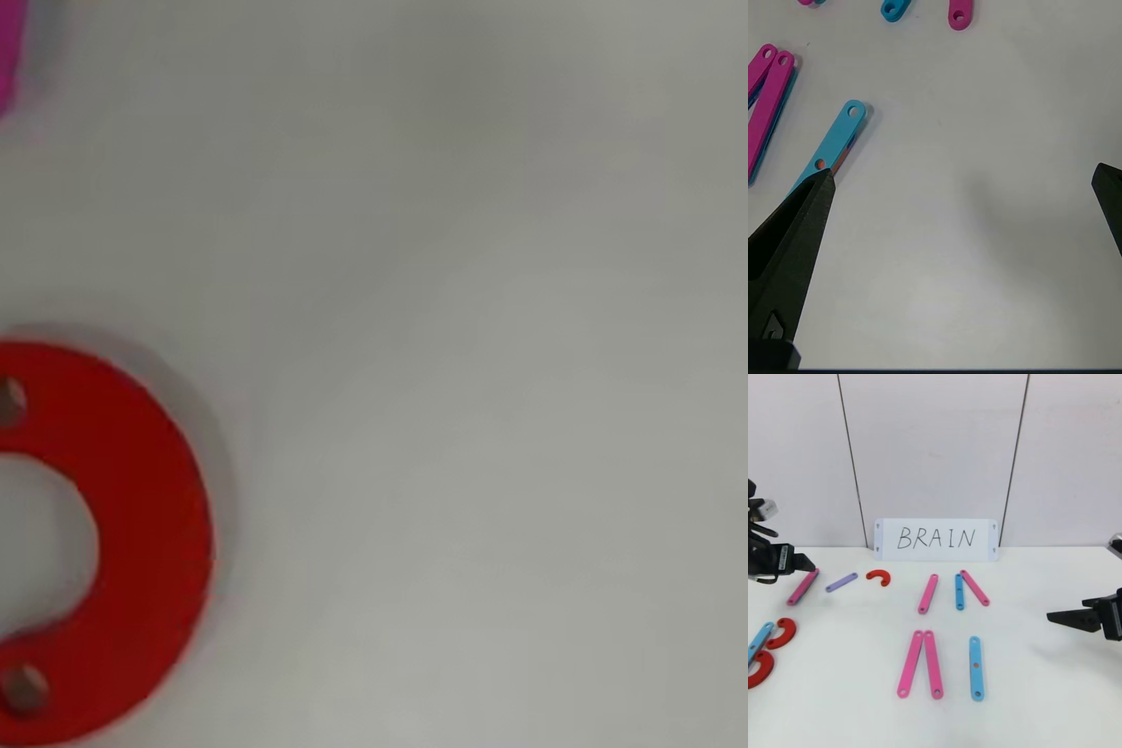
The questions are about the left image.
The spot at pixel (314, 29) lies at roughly 0.245m from the camera.
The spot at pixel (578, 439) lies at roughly 0.259m from the camera.
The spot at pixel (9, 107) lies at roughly 0.227m from the camera.
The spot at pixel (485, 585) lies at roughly 0.259m from the camera.
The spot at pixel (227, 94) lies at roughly 0.244m from the camera.
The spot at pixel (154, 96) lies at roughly 0.242m from the camera.
